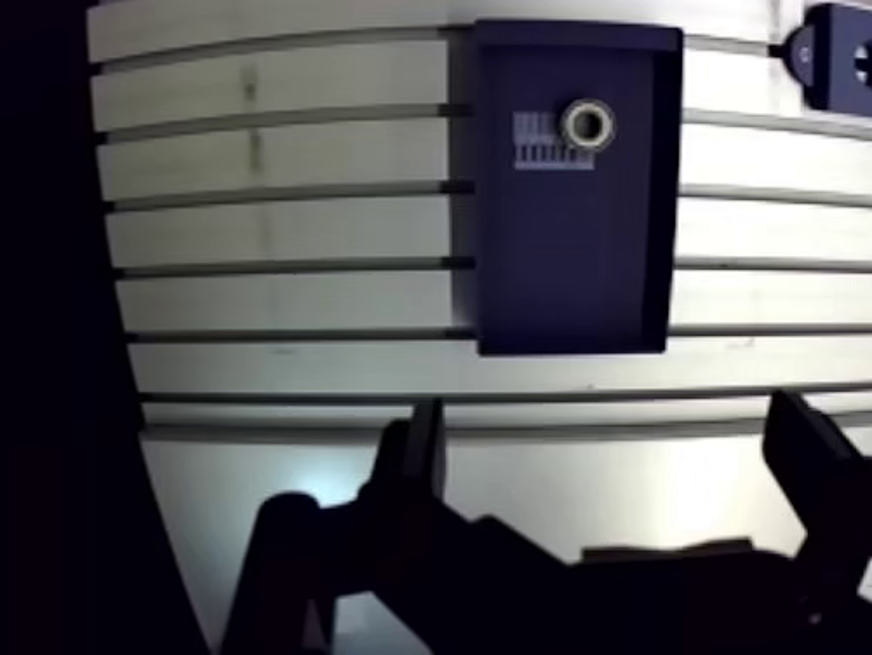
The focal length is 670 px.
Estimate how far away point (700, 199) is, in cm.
42.8
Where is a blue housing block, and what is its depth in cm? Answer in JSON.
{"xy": [864, 65], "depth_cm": 38.9}
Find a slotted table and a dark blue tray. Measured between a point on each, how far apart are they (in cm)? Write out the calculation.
Slotted table: pixel (279, 209), depth ~ 42.3 cm
Dark blue tray: pixel (566, 262), depth ~ 43.5 cm
Difference across the image ~ 19.3 cm
Depth difference = 43.5 - 42.3 = 1.2 cm
Straight-line distance = sqrt(difference across the image**2 + depth difference**2) = sqrt(19.3**2 + 1.2**2) = 19.3 cm
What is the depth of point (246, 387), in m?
0.469
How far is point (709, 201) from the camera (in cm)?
42.8
